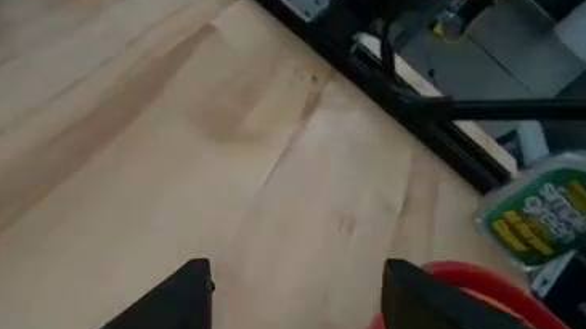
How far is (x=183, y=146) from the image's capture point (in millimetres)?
411

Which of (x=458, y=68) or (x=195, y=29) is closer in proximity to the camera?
(x=195, y=29)

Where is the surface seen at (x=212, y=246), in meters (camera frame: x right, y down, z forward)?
(-0.058, 0.059, 0.366)

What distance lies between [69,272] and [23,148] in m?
0.090

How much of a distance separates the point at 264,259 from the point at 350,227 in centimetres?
12.0

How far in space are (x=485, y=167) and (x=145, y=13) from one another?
1.589 ft

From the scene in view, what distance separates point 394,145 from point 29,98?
0.418m

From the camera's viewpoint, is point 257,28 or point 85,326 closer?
point 85,326

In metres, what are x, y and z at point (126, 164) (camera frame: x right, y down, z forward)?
(-0.119, 0.000, 0.363)

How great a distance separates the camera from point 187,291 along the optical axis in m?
0.085

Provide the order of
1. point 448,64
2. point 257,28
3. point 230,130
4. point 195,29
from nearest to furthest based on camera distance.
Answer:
point 230,130 → point 195,29 → point 257,28 → point 448,64

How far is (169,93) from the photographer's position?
439 millimetres

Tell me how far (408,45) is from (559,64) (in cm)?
260.8

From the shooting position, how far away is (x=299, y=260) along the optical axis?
1.353 ft

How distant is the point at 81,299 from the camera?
11.12 inches

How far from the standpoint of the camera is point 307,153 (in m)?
0.511

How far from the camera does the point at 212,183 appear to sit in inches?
15.97

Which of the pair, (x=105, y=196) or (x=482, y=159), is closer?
(x=105, y=196)

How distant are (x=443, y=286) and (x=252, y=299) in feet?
0.925

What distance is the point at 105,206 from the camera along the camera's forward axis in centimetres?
33.1

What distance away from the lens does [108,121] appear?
0.379 metres

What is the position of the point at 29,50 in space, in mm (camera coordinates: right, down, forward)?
(-194, -84, 373)

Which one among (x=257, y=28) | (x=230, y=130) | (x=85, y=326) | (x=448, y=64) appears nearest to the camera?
(x=85, y=326)
